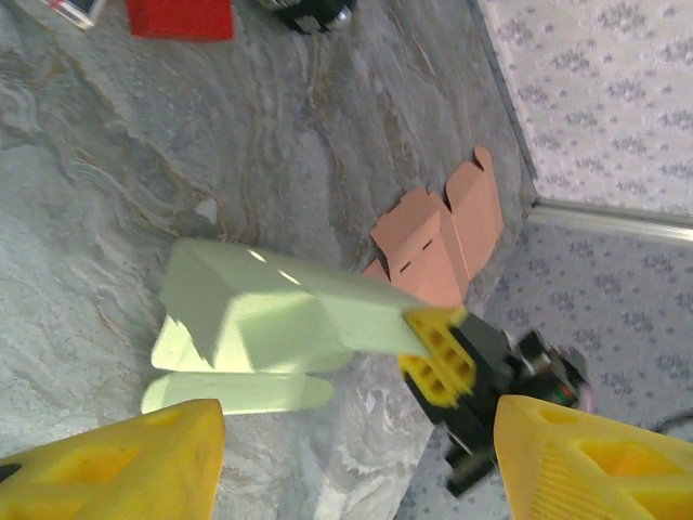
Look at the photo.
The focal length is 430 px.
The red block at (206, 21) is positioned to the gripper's left.
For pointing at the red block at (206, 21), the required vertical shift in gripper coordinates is up.
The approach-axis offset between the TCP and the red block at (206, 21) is 252 mm.
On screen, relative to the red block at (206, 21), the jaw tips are lower.
